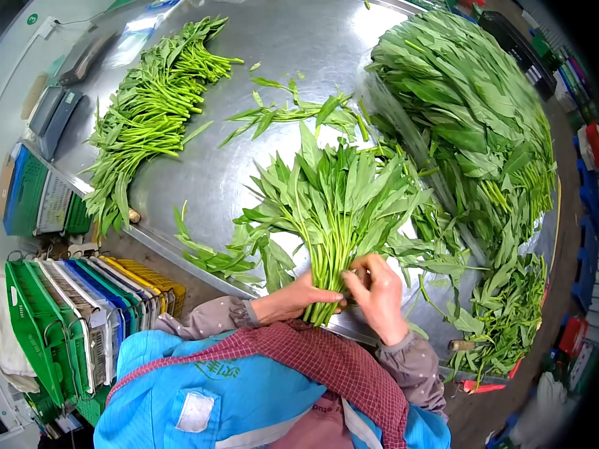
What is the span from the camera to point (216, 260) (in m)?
0.462

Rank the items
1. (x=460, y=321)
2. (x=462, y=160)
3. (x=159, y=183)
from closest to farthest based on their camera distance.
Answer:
(x=462, y=160) < (x=460, y=321) < (x=159, y=183)

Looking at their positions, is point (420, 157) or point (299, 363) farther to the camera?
point (420, 157)

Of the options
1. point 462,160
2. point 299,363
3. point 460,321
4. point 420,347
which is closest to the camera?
point 299,363

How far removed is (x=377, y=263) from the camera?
0.985 feet

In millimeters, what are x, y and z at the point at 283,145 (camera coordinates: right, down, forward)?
(-31, -172, 476)

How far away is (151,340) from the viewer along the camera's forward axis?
22.4 centimetres

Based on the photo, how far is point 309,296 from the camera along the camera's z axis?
0.332m

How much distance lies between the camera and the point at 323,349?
0.257 meters

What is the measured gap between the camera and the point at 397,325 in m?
0.279

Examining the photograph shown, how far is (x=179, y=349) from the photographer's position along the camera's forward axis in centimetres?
20.4

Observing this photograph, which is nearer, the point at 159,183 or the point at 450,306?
the point at 450,306

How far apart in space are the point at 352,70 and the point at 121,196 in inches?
26.37

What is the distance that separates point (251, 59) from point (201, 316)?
61.9 cm

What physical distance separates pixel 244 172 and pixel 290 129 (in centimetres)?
14.1

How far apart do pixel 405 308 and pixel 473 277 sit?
204mm

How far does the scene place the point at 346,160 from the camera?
44.7cm

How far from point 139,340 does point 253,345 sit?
0.167 metres

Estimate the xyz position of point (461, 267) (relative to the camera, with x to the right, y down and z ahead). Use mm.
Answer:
(377, 93, 426)

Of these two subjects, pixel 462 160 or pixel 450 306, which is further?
pixel 450 306

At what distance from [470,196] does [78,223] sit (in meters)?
2.178

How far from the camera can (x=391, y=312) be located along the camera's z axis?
0.919 ft

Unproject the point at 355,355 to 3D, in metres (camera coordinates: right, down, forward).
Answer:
(0.078, 0.168, 0.259)
